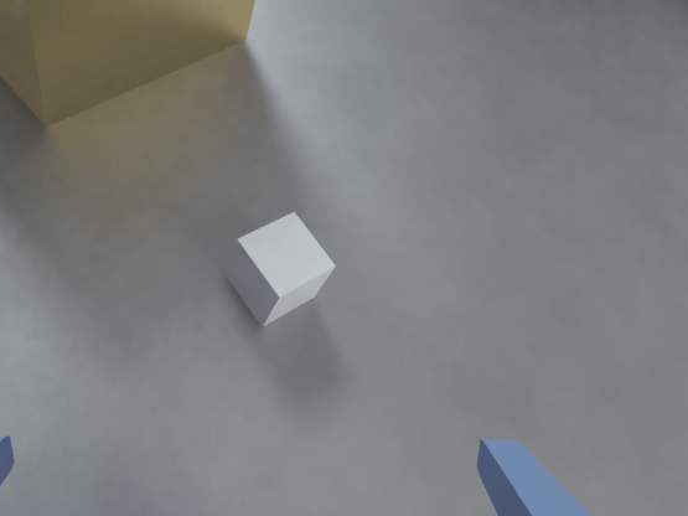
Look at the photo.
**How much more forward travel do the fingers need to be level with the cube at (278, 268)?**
approx. 9.8 centimeters

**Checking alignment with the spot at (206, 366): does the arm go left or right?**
left

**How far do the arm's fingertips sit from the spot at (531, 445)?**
approx. 16.1 centimeters

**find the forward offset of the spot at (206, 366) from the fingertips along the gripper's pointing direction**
approx. 9.2 centimeters

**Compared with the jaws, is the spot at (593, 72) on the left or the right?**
right

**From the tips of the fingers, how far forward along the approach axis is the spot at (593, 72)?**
approx. 29.1 centimeters

